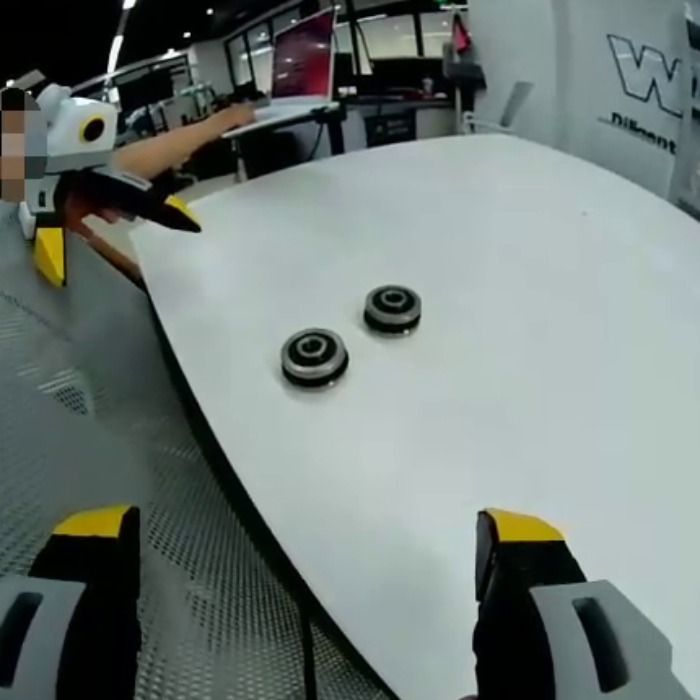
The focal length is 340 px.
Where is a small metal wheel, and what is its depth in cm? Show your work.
Location: (313, 352)
Edge pixels: (282, 358), (347, 358)
Span in pixels = 347 - 282 = 65 px
Actual span: about 4.2 cm
Distance from the camera = focal length * actual span / span in pixels = 340 * 4.2 / 65 = 22.0 cm
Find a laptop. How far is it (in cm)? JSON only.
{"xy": [301, 49], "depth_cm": 58.3}
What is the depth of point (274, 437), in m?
0.199
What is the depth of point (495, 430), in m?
0.178
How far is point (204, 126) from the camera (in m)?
0.503
